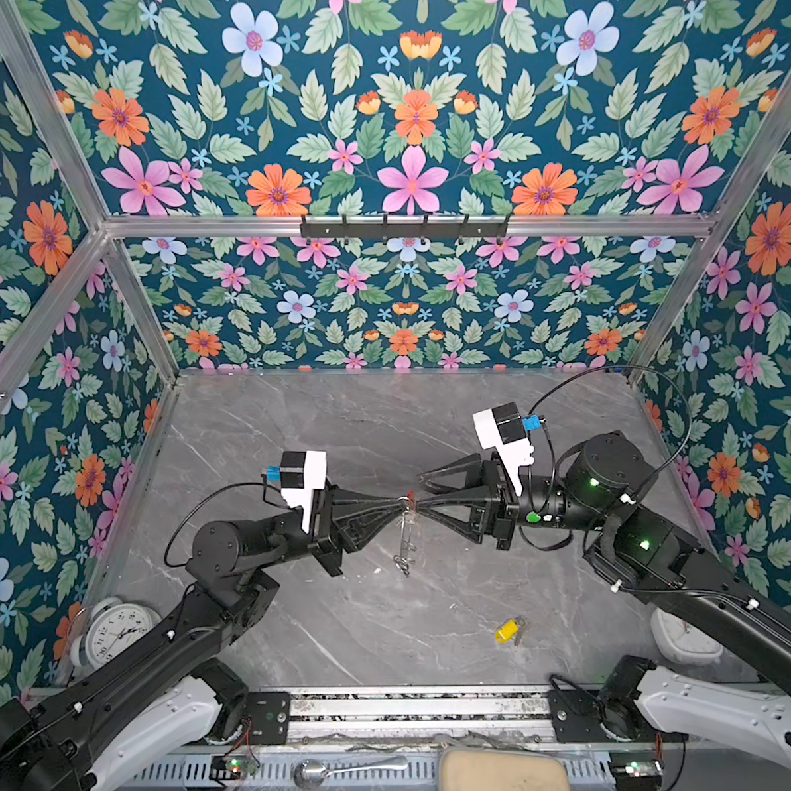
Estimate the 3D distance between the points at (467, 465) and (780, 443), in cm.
64.6
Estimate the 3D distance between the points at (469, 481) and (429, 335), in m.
0.683
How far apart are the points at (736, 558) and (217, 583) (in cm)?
96.3
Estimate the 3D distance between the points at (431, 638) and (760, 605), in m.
0.513
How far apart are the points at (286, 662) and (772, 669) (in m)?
0.660
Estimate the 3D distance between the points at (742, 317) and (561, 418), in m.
0.393
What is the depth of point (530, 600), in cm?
87.8
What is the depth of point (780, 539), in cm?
83.6
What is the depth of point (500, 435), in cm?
48.8
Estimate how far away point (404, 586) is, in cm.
88.8
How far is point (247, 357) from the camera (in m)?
1.237
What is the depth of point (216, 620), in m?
0.538
